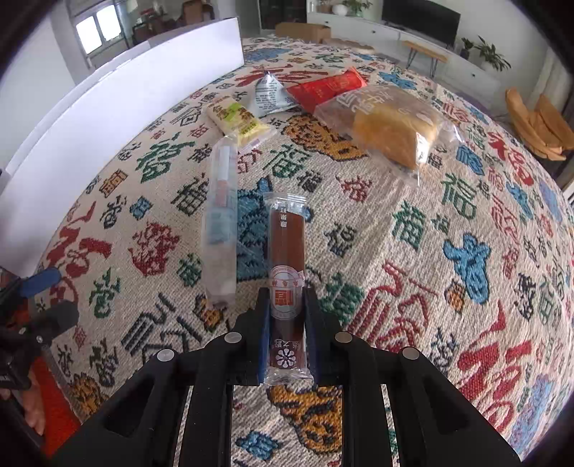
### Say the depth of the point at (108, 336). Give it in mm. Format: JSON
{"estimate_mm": 117}

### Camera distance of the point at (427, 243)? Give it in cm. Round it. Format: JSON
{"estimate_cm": 14}

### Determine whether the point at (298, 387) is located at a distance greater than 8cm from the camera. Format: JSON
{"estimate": true}

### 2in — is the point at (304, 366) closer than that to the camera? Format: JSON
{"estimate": false}

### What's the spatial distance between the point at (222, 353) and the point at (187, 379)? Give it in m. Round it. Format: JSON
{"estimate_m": 0.02}

